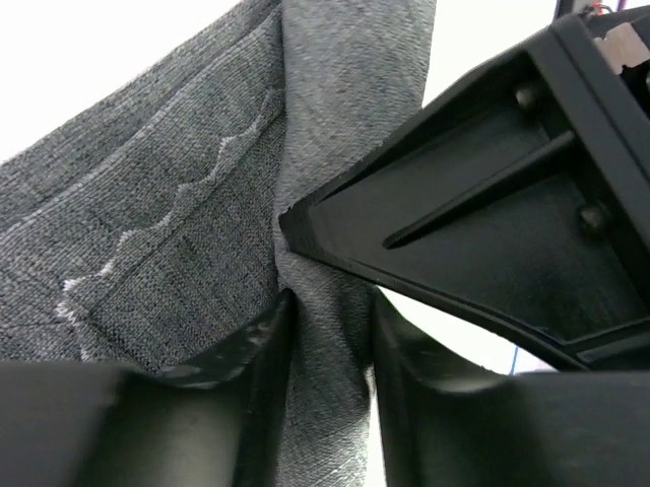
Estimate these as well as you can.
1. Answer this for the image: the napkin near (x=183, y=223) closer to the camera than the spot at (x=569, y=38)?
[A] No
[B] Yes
[A]
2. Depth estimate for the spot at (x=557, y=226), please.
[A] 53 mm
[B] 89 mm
[B]
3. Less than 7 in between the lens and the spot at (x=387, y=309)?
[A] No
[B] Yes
[B]
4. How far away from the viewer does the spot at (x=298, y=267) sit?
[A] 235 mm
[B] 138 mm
[B]
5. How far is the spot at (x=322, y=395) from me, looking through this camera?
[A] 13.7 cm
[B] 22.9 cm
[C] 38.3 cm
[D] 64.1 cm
[A]
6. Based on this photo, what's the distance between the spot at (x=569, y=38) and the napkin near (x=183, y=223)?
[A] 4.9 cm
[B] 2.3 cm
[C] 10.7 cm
[C]
